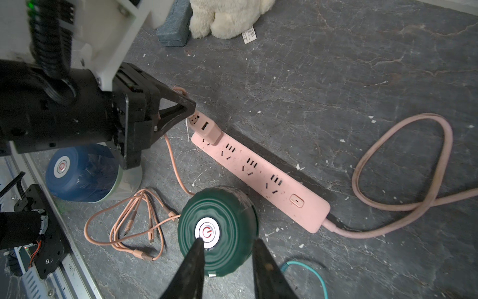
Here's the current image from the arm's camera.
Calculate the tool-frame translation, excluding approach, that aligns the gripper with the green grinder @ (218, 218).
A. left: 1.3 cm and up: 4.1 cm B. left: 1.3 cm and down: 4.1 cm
B
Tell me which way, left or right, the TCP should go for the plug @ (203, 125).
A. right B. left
B
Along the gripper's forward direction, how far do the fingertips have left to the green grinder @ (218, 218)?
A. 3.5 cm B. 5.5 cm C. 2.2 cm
B
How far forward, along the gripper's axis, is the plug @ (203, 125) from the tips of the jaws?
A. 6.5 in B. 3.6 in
A
